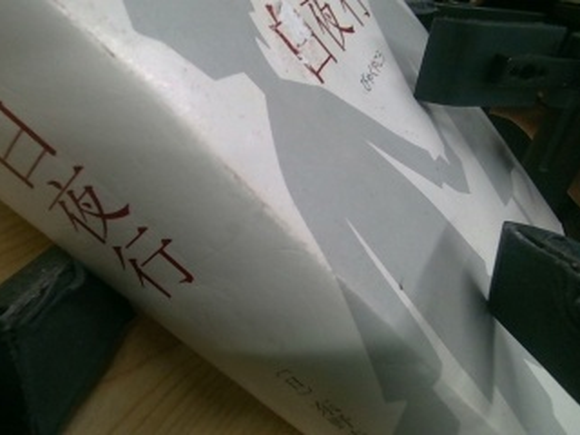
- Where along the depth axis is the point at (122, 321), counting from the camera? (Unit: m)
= 0.078
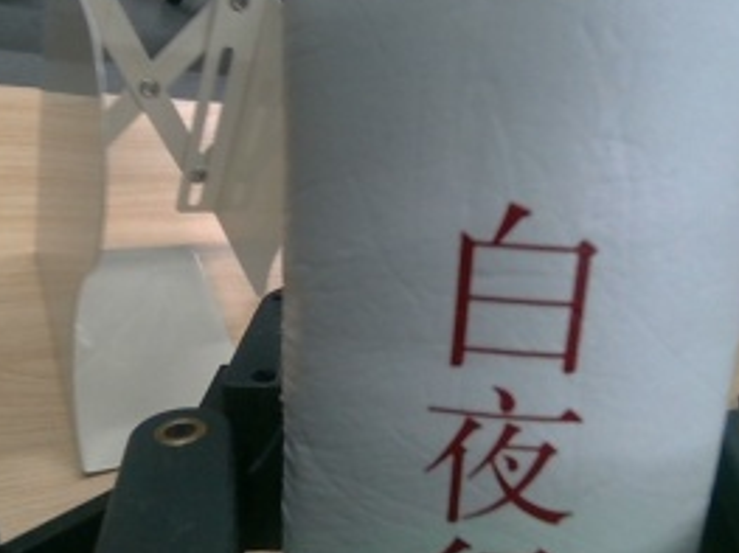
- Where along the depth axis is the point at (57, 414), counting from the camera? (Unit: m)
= 0.266
